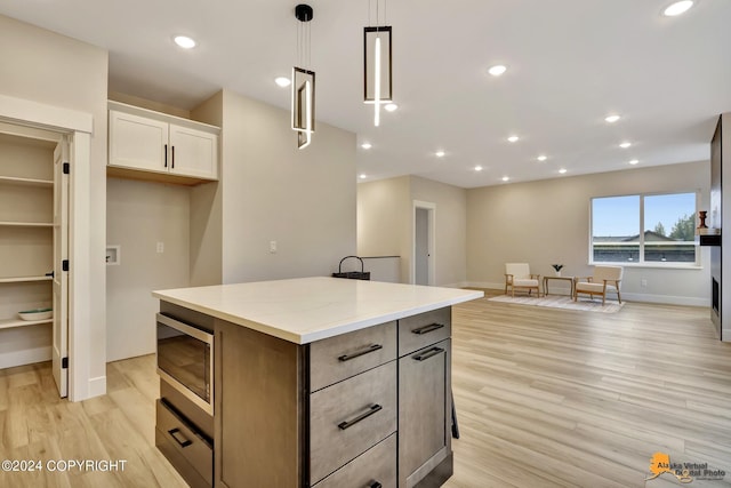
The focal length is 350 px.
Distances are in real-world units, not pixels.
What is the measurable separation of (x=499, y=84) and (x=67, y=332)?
4.35 meters

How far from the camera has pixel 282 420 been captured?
1174 millimetres

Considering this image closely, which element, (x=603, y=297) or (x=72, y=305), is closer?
(x=72, y=305)

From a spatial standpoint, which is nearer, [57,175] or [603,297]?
[57,175]

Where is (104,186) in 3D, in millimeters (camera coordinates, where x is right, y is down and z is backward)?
(-2100, -460, -2801)

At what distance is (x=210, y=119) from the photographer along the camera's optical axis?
3.69m

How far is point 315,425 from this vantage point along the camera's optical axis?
3.78ft

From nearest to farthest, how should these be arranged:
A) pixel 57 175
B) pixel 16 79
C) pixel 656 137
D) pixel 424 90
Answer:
pixel 16 79, pixel 57 175, pixel 424 90, pixel 656 137

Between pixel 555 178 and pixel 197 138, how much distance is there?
7869 millimetres

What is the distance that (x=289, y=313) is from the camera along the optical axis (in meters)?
1.36

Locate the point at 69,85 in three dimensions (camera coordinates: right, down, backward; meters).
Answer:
(-2.26, -1.21, -2.65)

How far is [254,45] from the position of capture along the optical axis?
2785mm

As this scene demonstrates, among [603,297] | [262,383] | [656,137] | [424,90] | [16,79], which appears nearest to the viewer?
[262,383]

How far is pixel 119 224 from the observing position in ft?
11.4

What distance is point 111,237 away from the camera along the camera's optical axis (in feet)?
11.2

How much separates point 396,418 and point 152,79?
3668 millimetres

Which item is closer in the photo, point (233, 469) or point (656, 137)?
point (233, 469)

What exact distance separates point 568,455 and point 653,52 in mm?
3149

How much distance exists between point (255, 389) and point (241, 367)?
0.39 feet

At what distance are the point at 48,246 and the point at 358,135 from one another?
3743 mm

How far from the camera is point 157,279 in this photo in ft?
12.2

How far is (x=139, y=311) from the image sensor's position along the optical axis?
3625mm

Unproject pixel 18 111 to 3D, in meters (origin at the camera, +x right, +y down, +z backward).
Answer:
(-2.40, -0.92, -2.41)
